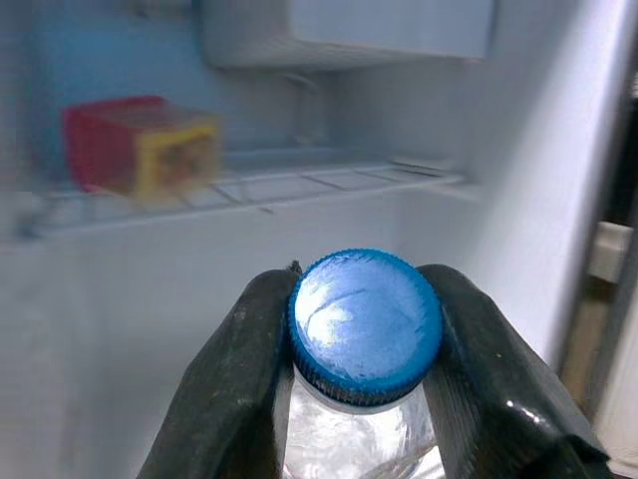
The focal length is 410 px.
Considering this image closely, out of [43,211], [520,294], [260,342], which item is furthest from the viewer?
[520,294]

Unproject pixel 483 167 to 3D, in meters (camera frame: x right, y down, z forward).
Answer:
(0.132, -0.059, 0.332)

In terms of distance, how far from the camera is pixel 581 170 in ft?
0.889

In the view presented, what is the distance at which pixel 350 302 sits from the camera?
77mm

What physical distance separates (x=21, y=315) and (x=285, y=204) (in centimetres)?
17.4

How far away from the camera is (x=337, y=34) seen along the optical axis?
0.822ft

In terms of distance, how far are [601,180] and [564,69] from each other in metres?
0.077

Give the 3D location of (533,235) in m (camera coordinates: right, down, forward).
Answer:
(0.160, -0.003, 0.307)

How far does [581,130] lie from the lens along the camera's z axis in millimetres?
266

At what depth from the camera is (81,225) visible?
0.237 meters

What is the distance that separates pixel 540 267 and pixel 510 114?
11.8cm

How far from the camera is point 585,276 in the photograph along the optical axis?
0.287 meters

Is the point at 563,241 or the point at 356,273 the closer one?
the point at 356,273

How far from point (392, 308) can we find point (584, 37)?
0.274m

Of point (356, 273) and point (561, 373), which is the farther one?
point (561, 373)

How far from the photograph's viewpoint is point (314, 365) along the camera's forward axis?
0.071 m

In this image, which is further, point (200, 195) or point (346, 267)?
point (200, 195)

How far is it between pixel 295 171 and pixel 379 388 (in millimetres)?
315

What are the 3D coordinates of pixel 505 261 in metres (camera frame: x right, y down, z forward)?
(0.150, 0.019, 0.332)

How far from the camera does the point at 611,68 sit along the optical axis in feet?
0.809

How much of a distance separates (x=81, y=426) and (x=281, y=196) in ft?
0.776

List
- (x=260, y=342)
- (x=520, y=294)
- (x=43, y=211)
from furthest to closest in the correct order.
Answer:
1. (x=520, y=294)
2. (x=43, y=211)
3. (x=260, y=342)

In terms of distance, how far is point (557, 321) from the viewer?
0.305m
